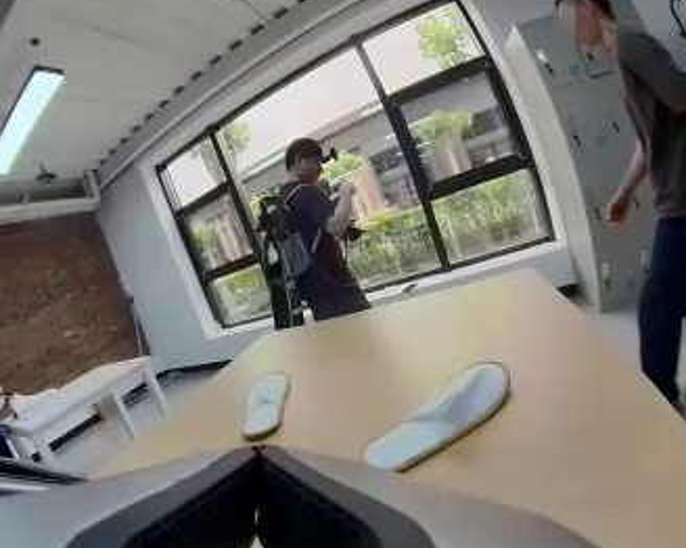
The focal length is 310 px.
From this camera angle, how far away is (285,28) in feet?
7.03

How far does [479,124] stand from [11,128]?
3.35m

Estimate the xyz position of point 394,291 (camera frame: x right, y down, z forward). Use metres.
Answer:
(0.430, 0.145, 2.665)

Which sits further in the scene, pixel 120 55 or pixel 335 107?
pixel 335 107

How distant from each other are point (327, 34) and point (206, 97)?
3.892 ft

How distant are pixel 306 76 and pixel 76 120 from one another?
82.88 inches

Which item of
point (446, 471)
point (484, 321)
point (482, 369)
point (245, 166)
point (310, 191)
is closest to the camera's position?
point (446, 471)

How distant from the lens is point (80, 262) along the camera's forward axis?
9.390ft

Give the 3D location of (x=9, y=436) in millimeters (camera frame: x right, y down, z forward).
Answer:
(-1683, 853, 927)

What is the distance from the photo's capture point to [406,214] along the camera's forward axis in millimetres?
2759

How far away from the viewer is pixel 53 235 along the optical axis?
2595mm

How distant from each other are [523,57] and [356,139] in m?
1.44

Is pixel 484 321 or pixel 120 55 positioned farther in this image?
pixel 120 55

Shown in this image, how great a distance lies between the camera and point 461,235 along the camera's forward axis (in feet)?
8.83

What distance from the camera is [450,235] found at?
2.71 m

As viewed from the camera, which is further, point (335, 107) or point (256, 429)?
point (335, 107)

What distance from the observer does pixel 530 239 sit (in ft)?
8.43

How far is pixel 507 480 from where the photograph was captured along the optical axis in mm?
295

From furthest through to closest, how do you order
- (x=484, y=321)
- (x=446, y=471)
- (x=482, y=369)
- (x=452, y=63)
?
1. (x=452, y=63)
2. (x=484, y=321)
3. (x=482, y=369)
4. (x=446, y=471)

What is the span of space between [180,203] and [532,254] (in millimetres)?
3446

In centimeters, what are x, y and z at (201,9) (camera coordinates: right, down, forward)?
(-86.1, -186.3, 167.3)

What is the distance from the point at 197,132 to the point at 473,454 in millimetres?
3456

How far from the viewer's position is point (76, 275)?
277.6 cm
